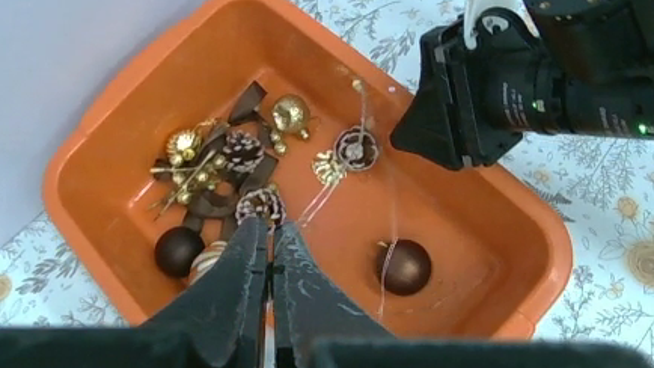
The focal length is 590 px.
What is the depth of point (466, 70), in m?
0.374
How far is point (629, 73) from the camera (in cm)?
29.4
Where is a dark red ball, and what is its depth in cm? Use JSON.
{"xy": [178, 246], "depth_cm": 54.0}
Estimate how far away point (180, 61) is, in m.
0.555
